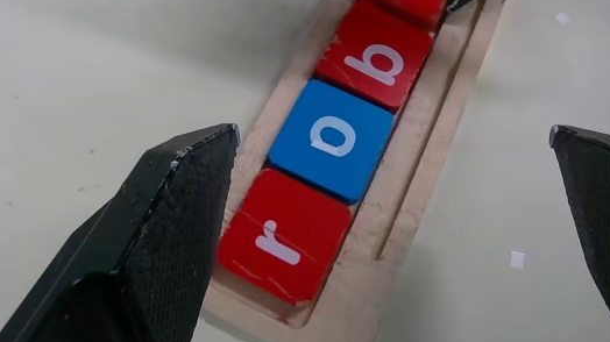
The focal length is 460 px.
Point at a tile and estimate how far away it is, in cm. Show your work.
Location: (332, 140)
Endpoints: (289, 117), (377, 162)
Size in the image = √((377 − 289)² + (162 − 117)²) = 99 px
Actual size ≈ 3.0 cm
Distance = focal length × actual size / size in the image = 460 × 3.0 / 99 = 13.9 cm
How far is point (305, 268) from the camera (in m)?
0.127
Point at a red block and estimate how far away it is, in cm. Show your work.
Location: (375, 54)
Endpoints: (335, 35), (417, 76)
Size in the image = √((417 − 335)² + (76 − 35)²) = 92 px
Actual size ≈ 3.1 cm
Distance = focal length × actual size / size in the image = 460 × 3.1 / 92 = 15.5 cm
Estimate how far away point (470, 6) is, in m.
0.172
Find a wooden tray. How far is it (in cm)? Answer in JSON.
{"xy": [328, 335], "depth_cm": 12.6}
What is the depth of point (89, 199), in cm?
13.3
